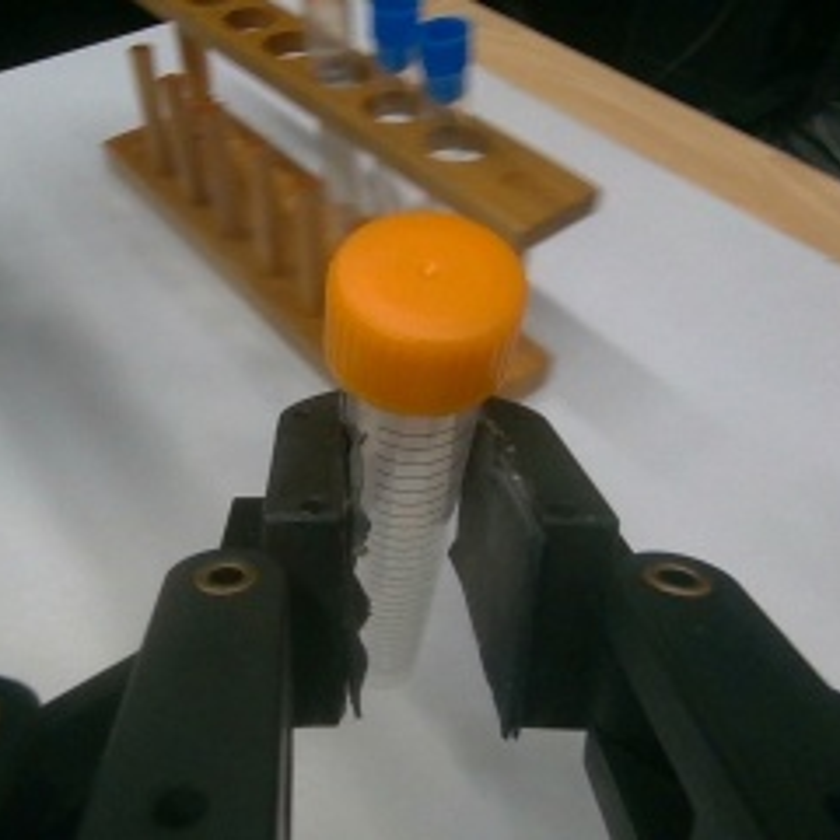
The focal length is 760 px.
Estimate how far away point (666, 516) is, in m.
0.252
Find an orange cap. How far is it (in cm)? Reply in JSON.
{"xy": [428, 288], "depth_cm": 6.4}
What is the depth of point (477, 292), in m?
0.064
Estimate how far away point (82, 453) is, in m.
0.273
